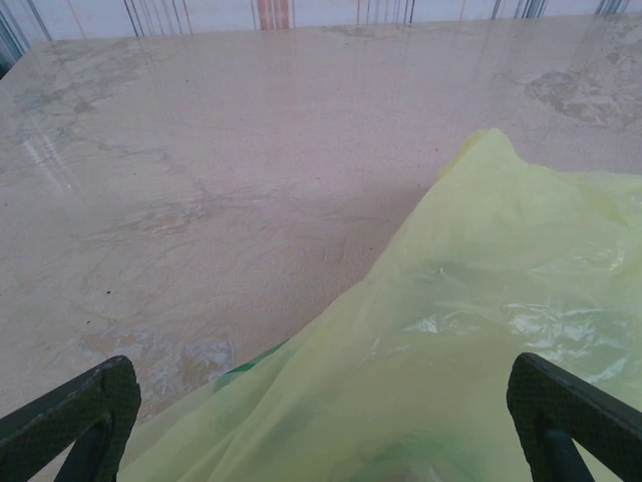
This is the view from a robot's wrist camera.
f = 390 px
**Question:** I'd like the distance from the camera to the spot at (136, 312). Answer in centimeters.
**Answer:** 19.2 centimeters

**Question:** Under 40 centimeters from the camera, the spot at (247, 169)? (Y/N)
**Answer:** Y

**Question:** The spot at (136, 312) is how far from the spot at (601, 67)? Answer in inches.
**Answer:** 16.1 inches

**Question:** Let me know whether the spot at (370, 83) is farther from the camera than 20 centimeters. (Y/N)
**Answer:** Y

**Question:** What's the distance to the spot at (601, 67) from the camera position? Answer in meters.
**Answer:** 0.336 meters

